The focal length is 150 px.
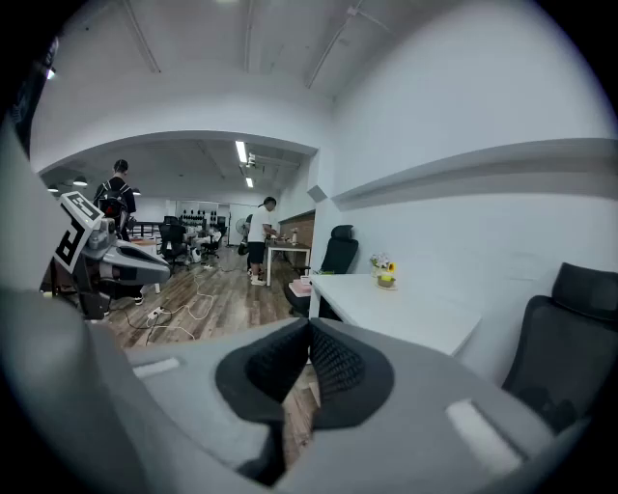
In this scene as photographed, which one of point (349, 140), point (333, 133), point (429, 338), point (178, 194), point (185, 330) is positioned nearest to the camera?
point (429, 338)

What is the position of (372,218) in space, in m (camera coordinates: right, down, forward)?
(0.559, -0.244, 1.242)

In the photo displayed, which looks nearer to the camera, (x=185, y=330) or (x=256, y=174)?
(x=185, y=330)

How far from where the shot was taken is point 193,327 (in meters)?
1.12

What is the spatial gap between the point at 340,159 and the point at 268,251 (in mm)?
1799

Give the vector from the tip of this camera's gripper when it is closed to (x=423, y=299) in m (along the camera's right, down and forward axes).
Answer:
(0.589, 0.225, 0.506)

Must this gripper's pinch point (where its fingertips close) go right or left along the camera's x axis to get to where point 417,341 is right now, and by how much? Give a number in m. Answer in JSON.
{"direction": "right", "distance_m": 0.313}

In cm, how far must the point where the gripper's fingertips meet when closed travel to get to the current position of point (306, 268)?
161.2

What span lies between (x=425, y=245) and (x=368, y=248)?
54.0 centimetres

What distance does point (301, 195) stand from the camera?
3.17 meters

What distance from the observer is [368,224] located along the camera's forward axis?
1285mm

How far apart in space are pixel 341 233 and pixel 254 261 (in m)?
1.74

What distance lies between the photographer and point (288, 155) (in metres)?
3.53

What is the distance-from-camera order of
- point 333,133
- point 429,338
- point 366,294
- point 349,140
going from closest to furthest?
point 429,338
point 366,294
point 349,140
point 333,133

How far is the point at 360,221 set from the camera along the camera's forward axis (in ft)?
4.58

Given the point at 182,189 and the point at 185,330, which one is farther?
the point at 182,189

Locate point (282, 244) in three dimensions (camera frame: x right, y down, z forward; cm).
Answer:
(-54.0, -2.0, 281.7)

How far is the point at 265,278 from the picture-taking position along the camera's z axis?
275.4cm

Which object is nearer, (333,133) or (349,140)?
(349,140)

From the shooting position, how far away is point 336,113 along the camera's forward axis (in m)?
1.62

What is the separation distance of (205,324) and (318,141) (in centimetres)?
258.4

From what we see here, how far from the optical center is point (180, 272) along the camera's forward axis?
2.41m

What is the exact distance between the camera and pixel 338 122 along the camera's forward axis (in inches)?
61.87

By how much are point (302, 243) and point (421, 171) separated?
280.6 cm

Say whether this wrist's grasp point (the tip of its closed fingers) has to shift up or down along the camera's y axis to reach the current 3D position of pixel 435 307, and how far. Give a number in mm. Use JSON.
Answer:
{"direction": "down", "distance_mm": 229}

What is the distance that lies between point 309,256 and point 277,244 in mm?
650

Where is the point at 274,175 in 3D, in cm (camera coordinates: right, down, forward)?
(-126.0, -251.8, 482.6)
